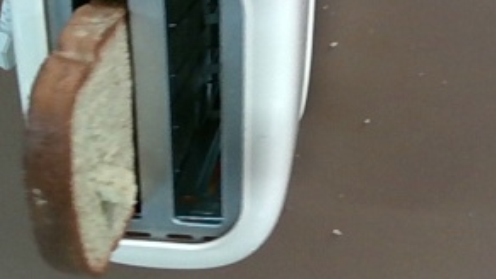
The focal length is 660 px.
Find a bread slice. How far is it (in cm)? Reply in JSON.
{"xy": [80, 143], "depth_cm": 25.4}
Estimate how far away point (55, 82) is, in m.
0.245
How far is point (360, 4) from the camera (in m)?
0.451
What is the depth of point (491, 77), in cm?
47.0
